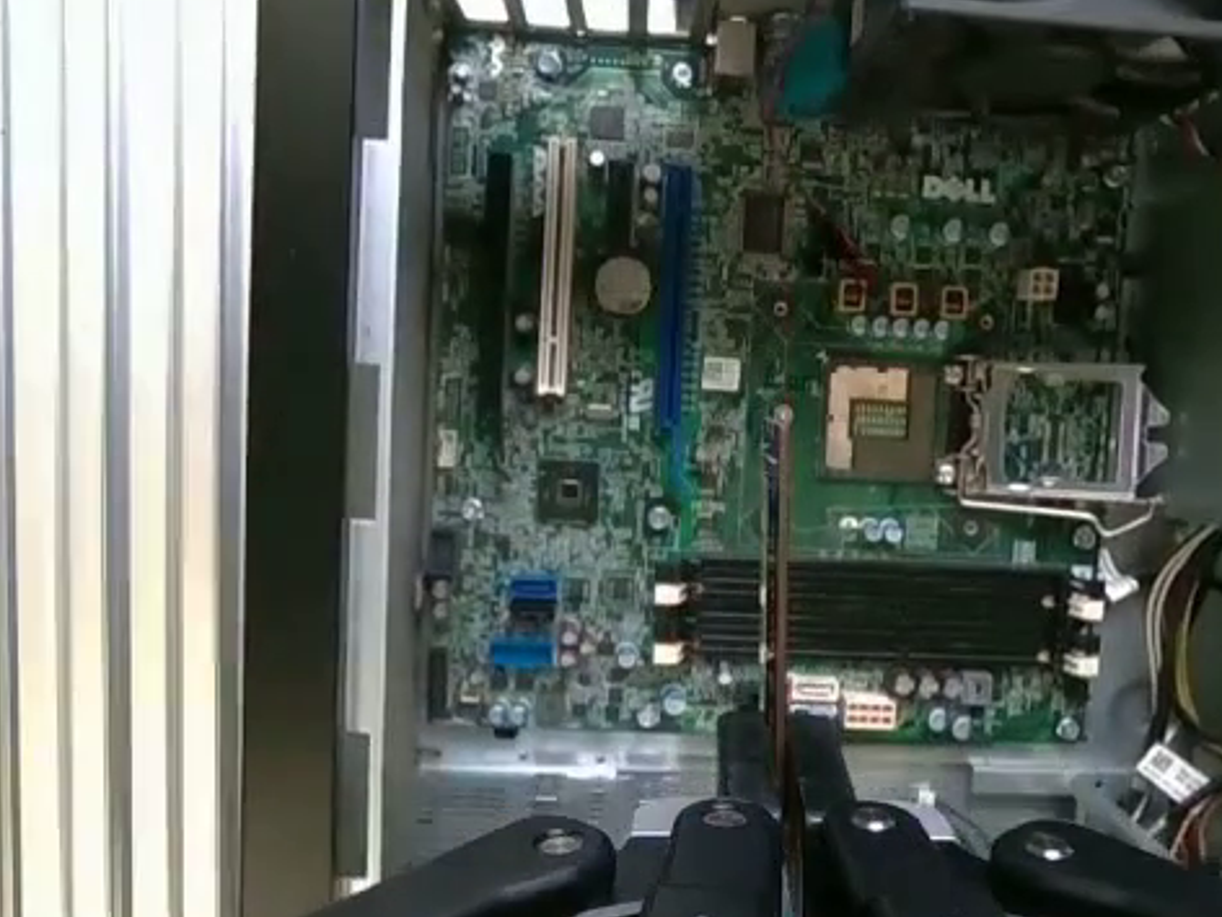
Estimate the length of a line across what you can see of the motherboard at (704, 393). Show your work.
True span ≈ 24.7 cm
Opposite edges: (433, 383), (1118, 409)
Apparent span = √((1118 - 433)² + (409 - 383)²) = 685 px
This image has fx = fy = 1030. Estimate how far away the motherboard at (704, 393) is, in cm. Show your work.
Distance from the camera = focal length · true span / apparent span = 1030 · 24.7 / 685 = 37.1 cm
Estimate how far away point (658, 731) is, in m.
0.377
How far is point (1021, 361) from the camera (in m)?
0.361
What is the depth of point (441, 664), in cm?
36.7
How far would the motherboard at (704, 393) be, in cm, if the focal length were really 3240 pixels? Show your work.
Distance from the camera = focal length · true span / apparent span = 3240 · 24.7 / 685 = 116.8 cm
